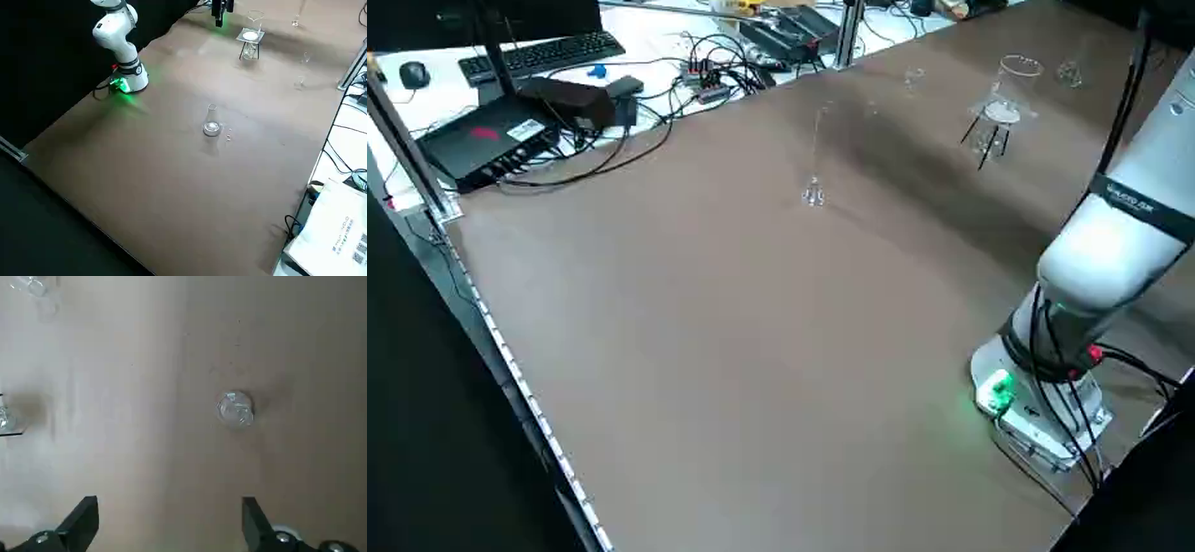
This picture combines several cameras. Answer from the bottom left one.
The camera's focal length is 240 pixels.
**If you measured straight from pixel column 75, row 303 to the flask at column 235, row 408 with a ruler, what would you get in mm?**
463 mm

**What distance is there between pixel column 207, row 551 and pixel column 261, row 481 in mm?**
241 mm

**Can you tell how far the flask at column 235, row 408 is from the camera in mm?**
598 mm

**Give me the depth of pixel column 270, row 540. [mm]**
94 mm

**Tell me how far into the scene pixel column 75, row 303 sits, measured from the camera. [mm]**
585 mm

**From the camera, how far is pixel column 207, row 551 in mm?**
653 mm

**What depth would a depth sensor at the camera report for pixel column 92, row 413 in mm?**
620 mm

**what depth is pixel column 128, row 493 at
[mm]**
643 mm

